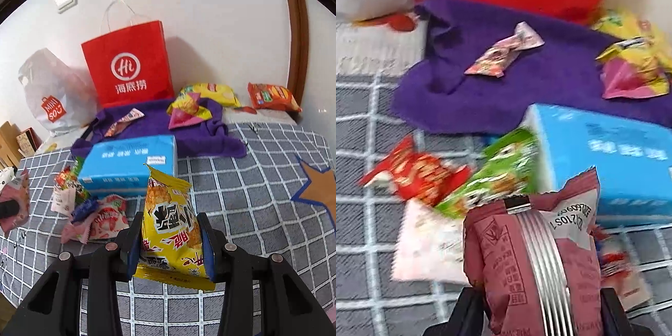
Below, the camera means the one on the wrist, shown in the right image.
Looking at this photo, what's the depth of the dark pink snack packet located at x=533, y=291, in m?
0.090 m.
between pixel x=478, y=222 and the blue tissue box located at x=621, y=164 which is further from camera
The blue tissue box located at x=621, y=164.
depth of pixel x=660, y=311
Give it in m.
0.242 m.
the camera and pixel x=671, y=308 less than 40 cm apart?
Yes.
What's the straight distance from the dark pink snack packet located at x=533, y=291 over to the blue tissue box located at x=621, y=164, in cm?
18.4 cm.
